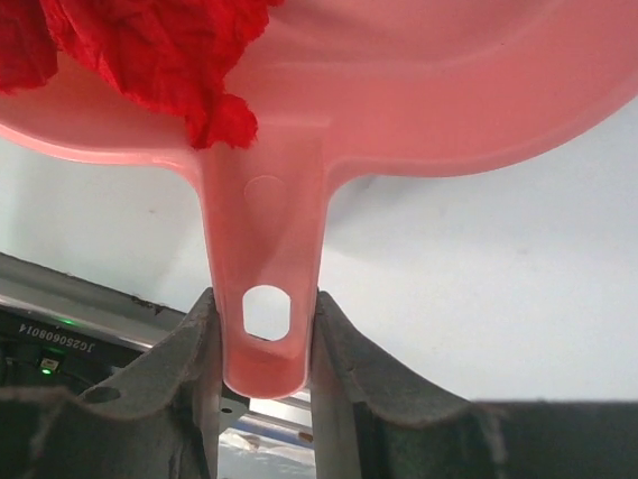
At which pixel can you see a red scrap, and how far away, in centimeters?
(108,29), 8.3 centimeters

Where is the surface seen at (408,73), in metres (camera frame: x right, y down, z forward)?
(0.021, -0.039, 0.116)

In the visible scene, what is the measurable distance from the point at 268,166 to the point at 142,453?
7.2 centimetres

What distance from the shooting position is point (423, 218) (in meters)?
0.159

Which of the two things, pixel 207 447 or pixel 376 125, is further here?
pixel 376 125

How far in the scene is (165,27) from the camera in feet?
0.282

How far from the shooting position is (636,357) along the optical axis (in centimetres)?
21.6

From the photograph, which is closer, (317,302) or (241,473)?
(317,302)

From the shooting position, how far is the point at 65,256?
179mm

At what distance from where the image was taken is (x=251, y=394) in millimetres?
133

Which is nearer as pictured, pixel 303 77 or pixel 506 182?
pixel 303 77

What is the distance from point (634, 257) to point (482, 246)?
5.0cm

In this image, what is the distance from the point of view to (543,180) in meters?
0.146

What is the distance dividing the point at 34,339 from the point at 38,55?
0.171 metres

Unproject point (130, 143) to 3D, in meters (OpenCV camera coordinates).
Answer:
(-0.037, -0.019, 0.092)

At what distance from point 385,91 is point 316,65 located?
0.68 inches

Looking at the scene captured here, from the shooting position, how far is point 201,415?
79mm

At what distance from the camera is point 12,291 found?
20.1 centimetres
